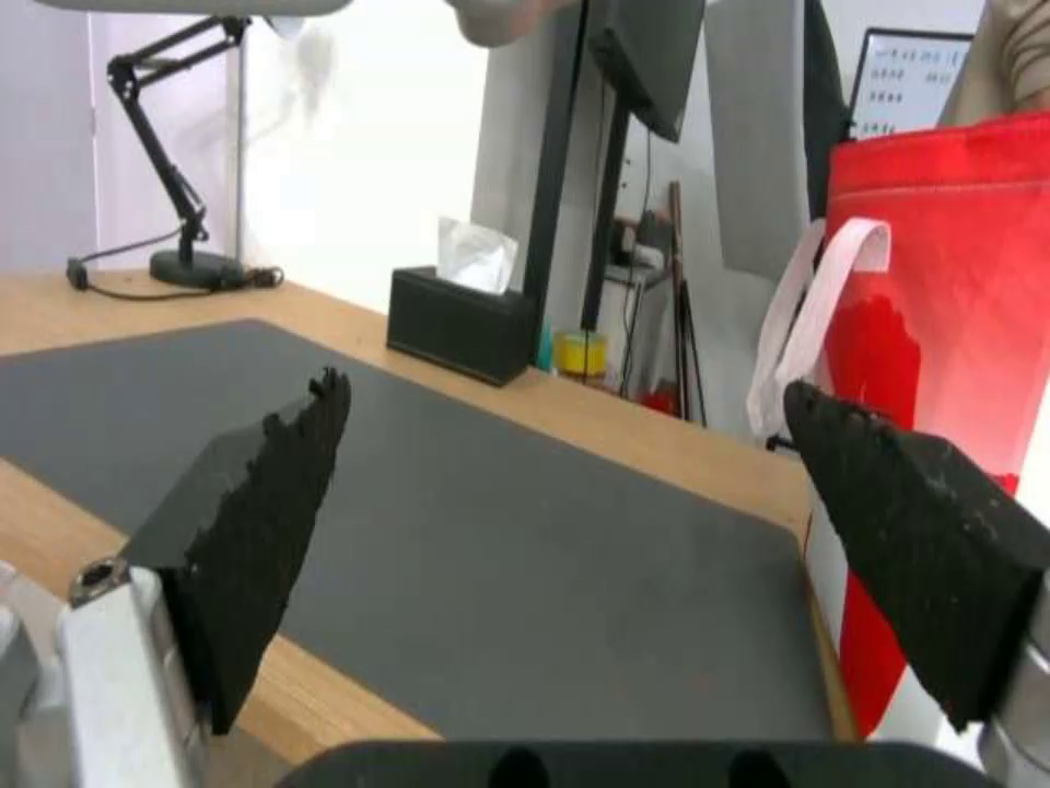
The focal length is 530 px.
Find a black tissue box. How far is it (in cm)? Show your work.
Position in the image: (471, 332)
Edges: (389, 303), (534, 347)
Size in the image = sqrt((534 - 389)^2 + (347 - 303)^2) = 152 px
True size: about 23.6 cm
Distance = focal length * true size / size in the image = 530 * 23.6 / 152 = 82.3 cm
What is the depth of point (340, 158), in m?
1.035
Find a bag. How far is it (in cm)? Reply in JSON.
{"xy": [935, 340], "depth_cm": 28.9}
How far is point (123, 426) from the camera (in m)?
0.498
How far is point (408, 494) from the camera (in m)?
0.501
